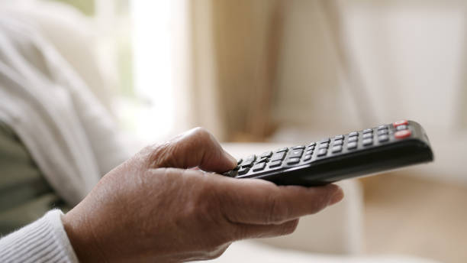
In this image, the depth of the black remote control @ (339, 157) is roughly 41 centimetres.
Looking through the camera, the spot at pixel (149, 186) is about 42 centimetres away.
The actual distance between the black remote control @ (339, 157) and the spot at pixel (178, 215) is close to 10 centimetres.
The depth of the spot at pixel (186, 178) is 42 centimetres.
Measured in 3D, the distance from the spot at pixel (186, 178) to the spot at pixel (263, 202) is 5 centimetres.
